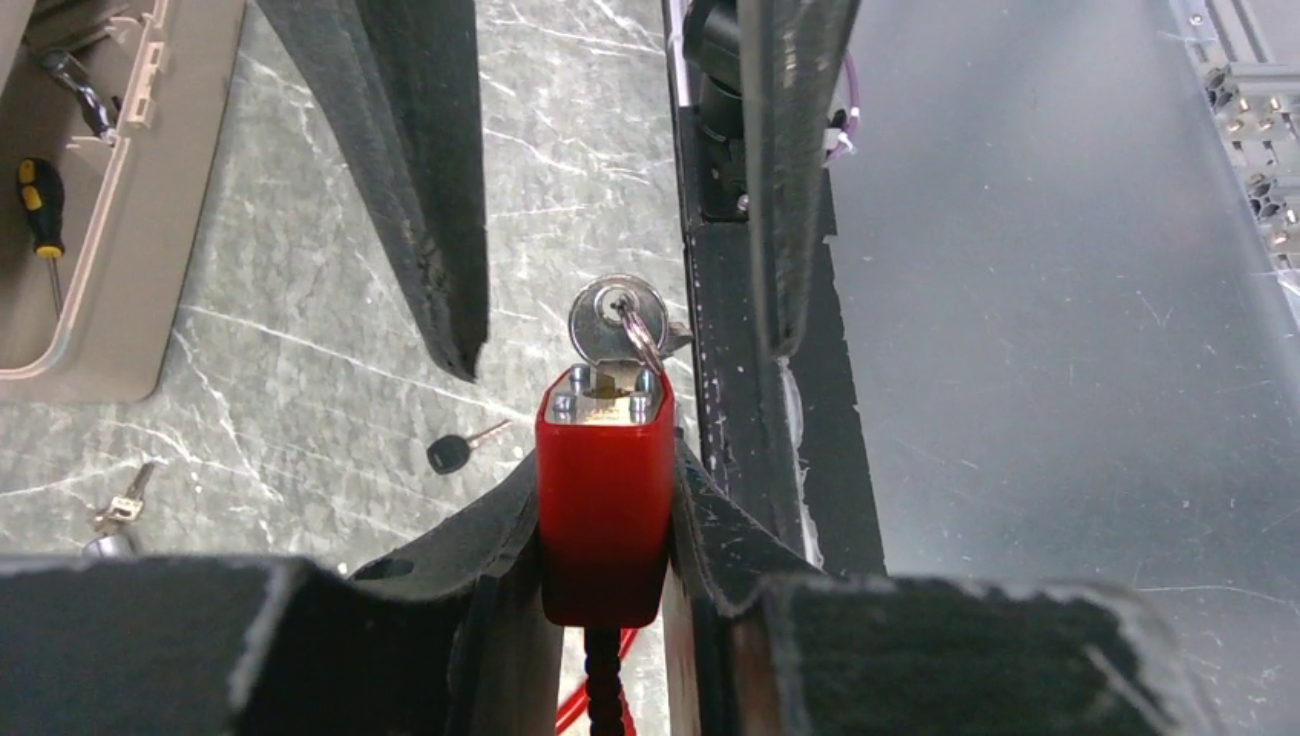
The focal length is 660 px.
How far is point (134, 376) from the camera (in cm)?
45.6
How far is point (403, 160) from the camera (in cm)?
8.2
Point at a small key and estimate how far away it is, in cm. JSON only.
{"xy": [448, 451], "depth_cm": 48.1}
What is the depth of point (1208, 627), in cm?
46.5
